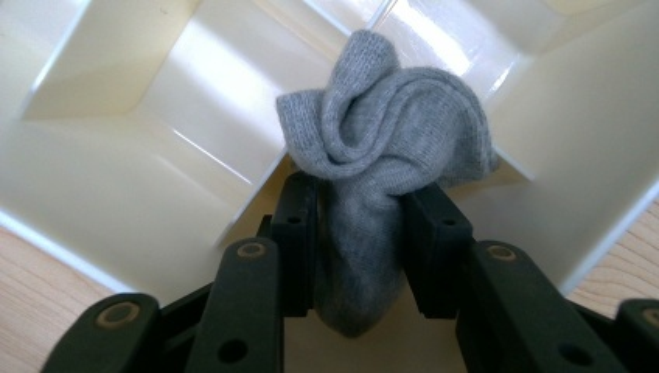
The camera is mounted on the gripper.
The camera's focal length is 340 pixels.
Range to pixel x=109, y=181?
About 87 mm.

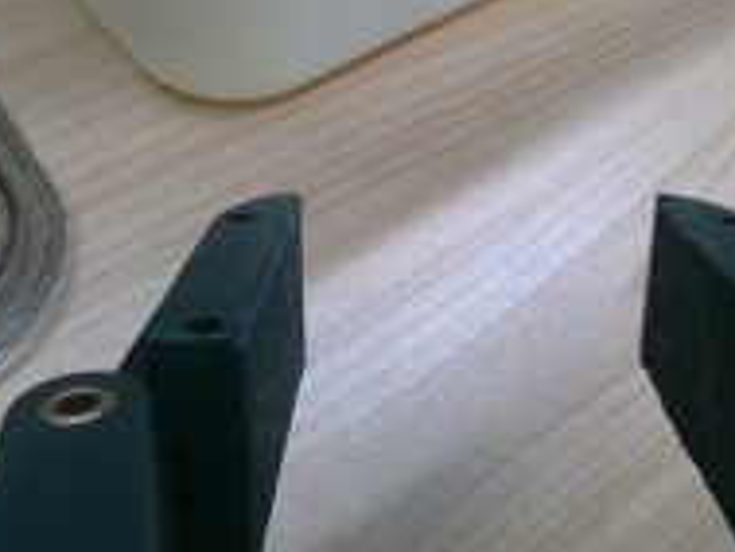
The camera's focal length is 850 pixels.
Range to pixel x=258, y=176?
About 167 mm.

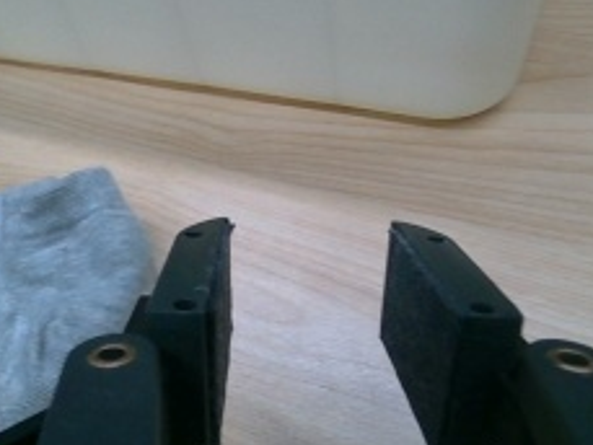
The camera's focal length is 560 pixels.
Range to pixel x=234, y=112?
About 219 mm.

